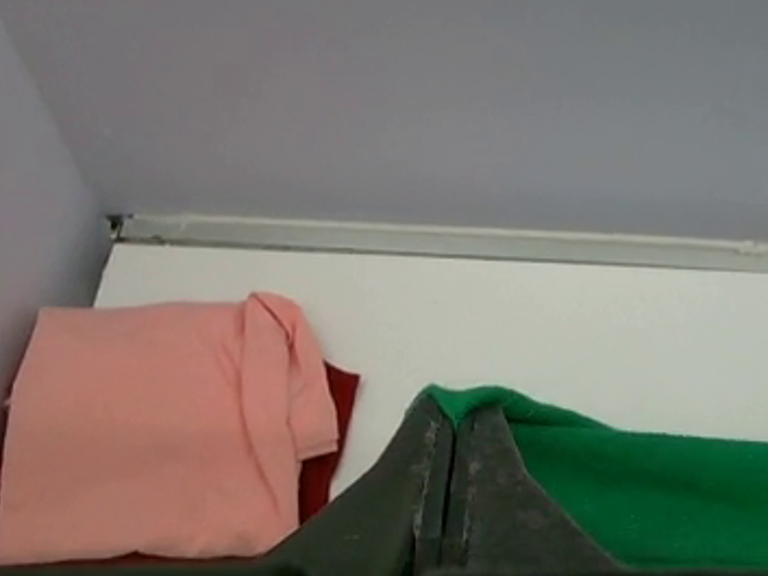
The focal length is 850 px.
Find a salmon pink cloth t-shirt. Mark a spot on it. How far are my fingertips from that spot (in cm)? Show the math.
Where the fingertips would meet: pixel (464, 411), depth ~ 14.9 cm
Salmon pink cloth t-shirt: pixel (166, 424), depth ~ 62.6 cm
Forward = object depth - fingertip depth = 62.6 - 14.9 = 47.7 cm
Right of the fingertips ~ -23.8 cm
Down from the fingertips ~ 6.2 cm
Straight-line distance = sqrt(forward**2 + right**2 + down**2) = sqrt(47.7**2 + (-23.8)**2 + 6.2**2) = 53.7 cm
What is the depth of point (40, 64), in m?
0.662
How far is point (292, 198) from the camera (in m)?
0.789
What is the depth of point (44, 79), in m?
0.674
